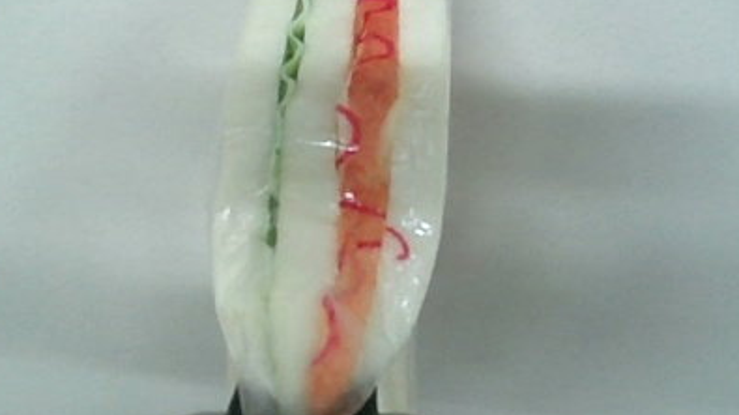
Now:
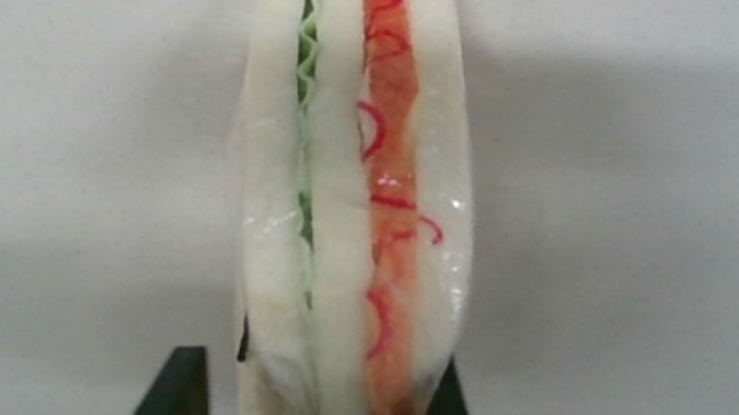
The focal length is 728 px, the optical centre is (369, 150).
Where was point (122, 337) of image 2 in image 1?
[215, 335]
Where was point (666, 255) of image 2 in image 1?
[697, 260]
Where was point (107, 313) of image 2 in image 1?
[203, 313]
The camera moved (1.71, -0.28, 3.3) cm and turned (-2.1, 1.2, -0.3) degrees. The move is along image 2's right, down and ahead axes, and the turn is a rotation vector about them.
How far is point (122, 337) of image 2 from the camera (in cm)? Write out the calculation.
Match in image 1: (215, 335)
Lens distortion: small
Without the rotation = (215, 335) rotated by (2.1, -1.2, 0.3) degrees = (199, 307)
Disparity in x = 199 − 122 = 77 px
Pixels from centre = 199 − 369 = -170 px
Depth = (focal length × move right − pixels from centre × move ahead) ÷ disparity = (728 × 1.71 − (-170) × 3.3) ÷ 77 = (1244.88 − (-561)) ÷ 77 = 1805.88 ÷ 77 = 23.5 cm
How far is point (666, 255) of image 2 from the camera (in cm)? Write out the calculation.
Match in image 1: (697, 260)
Lens distortion: small
Without the rotation = (697, 260) rotated by (2.1, -1.2, 0.3) degrees = (677, 234)
Disparity in y = 234 − 255 = -21 px
Pixels from centre = 234 − 150 = 84 px
Depth = (focal length × move down − pixels from centre × move ahead) ÷ disparity = (728 × (-0.28) − 84 × 3.3) ÷ (-21) = (-203.84 − 277.2) ÷ (-21) = -481.04 ÷ (-21) = 22.9 cm
